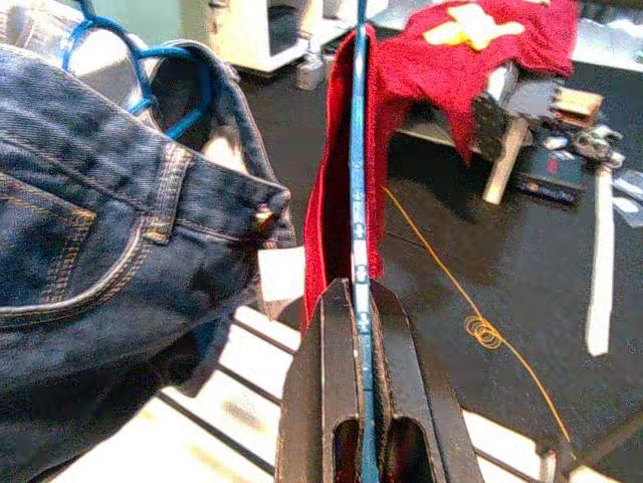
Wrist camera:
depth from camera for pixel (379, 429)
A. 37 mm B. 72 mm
B. 72 mm
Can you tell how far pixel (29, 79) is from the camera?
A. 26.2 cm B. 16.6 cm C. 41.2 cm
B. 16.6 cm
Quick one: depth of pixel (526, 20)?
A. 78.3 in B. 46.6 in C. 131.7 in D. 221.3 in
B. 46.6 in
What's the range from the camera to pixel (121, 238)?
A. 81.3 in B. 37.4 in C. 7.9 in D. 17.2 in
C. 7.9 in
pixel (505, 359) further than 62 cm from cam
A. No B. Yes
B. Yes
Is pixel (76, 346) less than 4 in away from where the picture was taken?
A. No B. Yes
A. No
